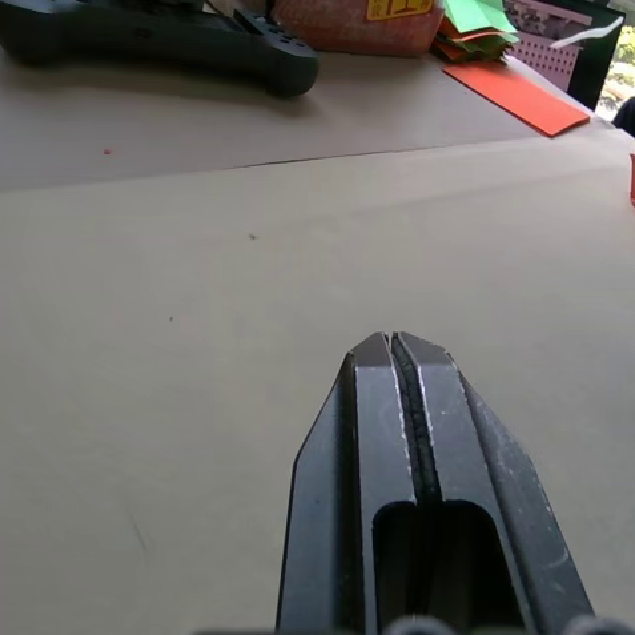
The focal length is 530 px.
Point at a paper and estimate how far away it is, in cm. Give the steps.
Position in the image: (505, 87)
Edge pixels: (464, 63), (570, 127)
Size in pixels = √((570 − 464)² + (127 − 63)²) = 124 px
Actual size ≈ 14.6 cm
Depth = focal length × actual size ÷ size in pixels = 530 × 14.6 ÷ 124 = 62.4 cm
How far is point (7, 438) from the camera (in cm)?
16.2
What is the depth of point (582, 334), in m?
0.304
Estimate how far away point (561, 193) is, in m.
0.451
